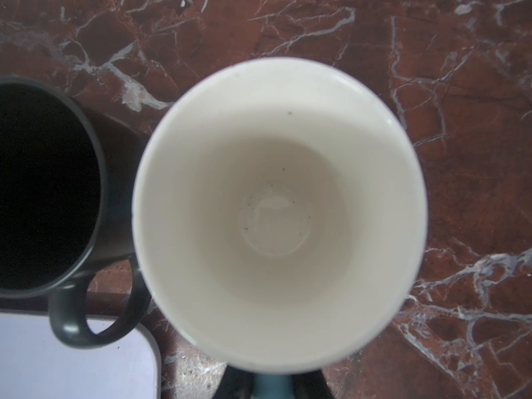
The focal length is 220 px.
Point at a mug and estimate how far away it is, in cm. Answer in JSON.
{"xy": [48, 165], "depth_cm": 12.9}
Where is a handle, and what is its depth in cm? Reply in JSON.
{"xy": [68, 318], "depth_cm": 10.6}
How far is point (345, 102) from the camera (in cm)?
6.9
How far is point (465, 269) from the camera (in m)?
0.17
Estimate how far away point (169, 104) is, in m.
0.18
